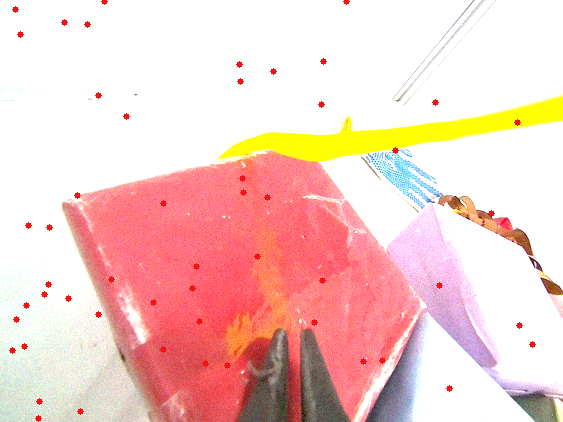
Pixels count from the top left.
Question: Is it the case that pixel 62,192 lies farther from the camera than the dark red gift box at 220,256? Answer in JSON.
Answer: {"result": true}

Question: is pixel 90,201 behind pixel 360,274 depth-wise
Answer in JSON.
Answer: {"result": false}

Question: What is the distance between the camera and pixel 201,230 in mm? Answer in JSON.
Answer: {"result_mm": 109}

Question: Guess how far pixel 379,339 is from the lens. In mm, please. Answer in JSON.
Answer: {"result_mm": 116}

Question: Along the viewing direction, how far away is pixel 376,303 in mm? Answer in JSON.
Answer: {"result_mm": 126}

